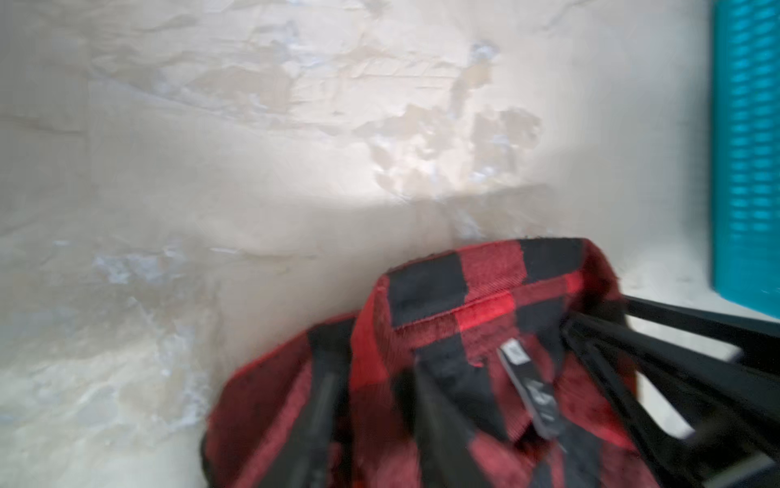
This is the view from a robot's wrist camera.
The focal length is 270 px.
fingertips → the cloth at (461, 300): 2 inches
